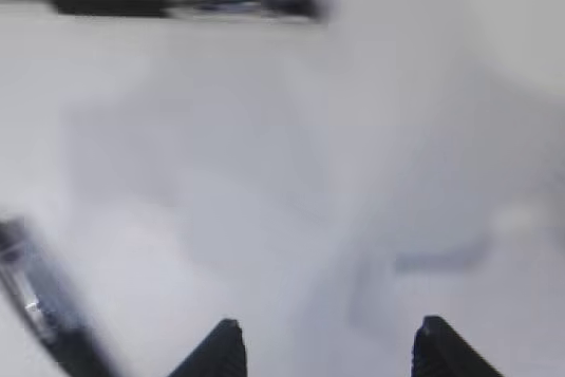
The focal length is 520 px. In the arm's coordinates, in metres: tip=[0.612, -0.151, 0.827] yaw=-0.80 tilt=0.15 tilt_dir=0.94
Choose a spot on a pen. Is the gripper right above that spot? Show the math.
Pen: pixel (34, 286)
Where the gripper would land: (325, 280)
Error right in the picture ≈ -0.086 m
Error up in the picture ≈ -0.002 m
Picture right, in the arm's axes = (cos(yaw), sin(yaw)) = (cos(-0.80), sin(-0.80)) = (0.697, -0.717)
Picture up, in the arm's axes = (-sin(yaw), cos(yaw)) = (0.717, 0.697)
Move = error right × picture right + error up × picture up = -0.086 × (0.697, -0.717) + (-0.002) × (0.717, 0.697) = (-0.061, 0.060) m
New position = tip + move = (0.612, -0.151) + (-0.061, 0.060) = (0.551, -0.091) m
Distance to move = √((-0.061)² + 0.060²) = 0.086 m
Lined up (within 0.02 m)? 0.086 ≥ 0.02, so no
